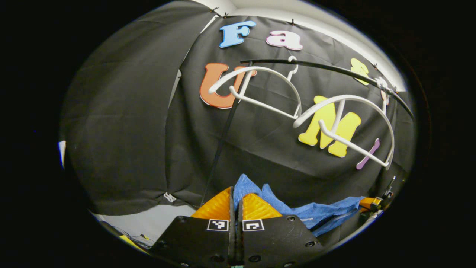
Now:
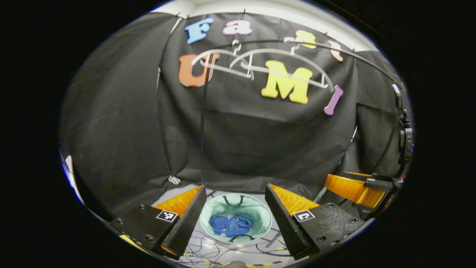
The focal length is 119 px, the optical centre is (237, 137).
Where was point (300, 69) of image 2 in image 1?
[350, 115]
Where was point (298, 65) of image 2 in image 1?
[351, 109]
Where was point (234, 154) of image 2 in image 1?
hidden
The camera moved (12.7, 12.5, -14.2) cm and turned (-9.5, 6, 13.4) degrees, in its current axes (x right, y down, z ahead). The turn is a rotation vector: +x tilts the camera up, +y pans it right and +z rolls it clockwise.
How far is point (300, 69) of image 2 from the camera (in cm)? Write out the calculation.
In image 1: (350, 115)
Lens distortion: too large to triangulate
Depth by eye: about 56.8 cm
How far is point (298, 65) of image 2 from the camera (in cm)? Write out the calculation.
In image 1: (351, 109)
Lens distortion: too large to triangulate
Depth by eye: about 55.8 cm
